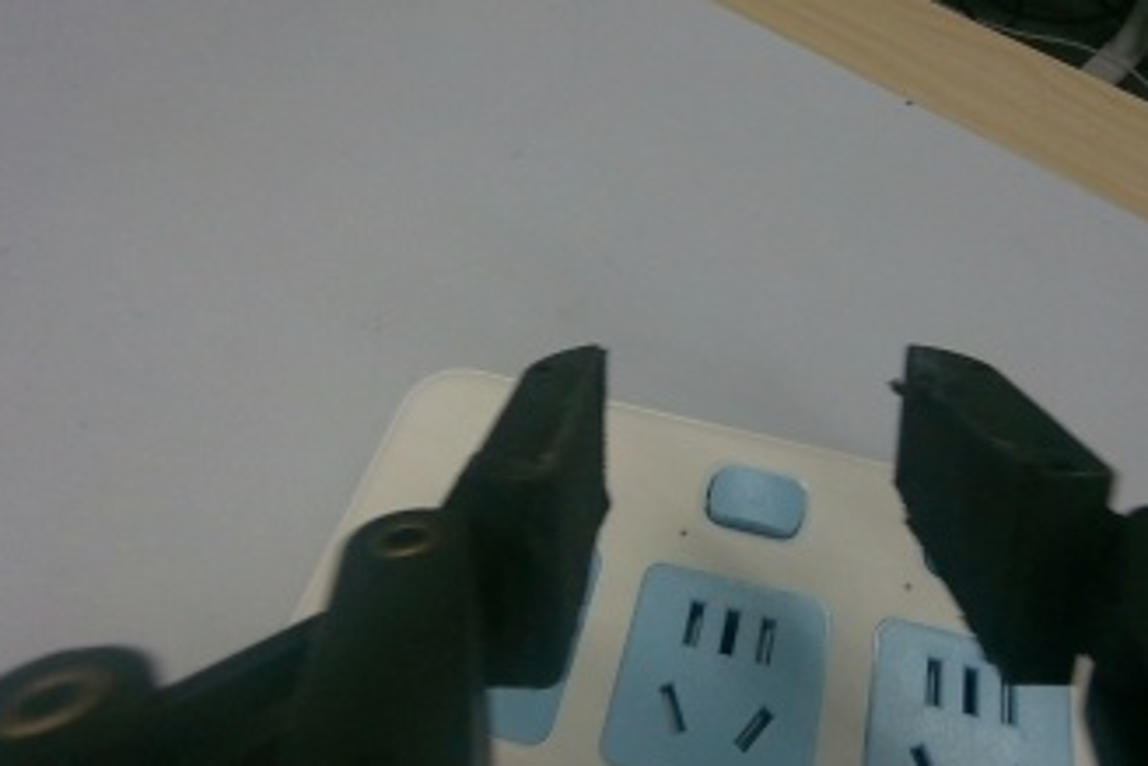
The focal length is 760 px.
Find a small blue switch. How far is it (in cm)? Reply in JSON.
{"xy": [757, 498], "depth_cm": 14.7}
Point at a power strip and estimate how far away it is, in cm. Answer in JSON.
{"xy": [778, 659], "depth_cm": 13.1}
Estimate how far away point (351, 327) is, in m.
0.200
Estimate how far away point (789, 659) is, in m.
0.131
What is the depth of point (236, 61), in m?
0.260
